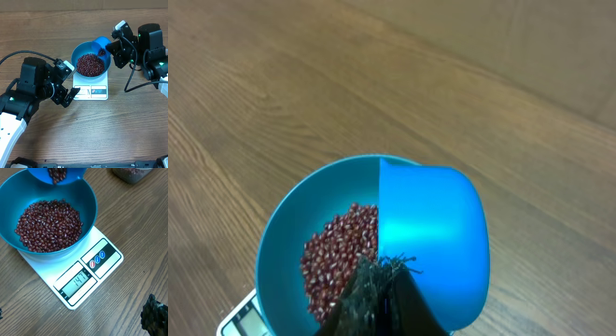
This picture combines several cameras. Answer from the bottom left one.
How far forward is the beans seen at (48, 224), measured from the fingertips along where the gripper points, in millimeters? 201 millimeters
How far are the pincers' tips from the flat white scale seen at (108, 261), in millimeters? 222 millimeters
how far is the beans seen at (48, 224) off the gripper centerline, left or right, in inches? 1.9 inches left
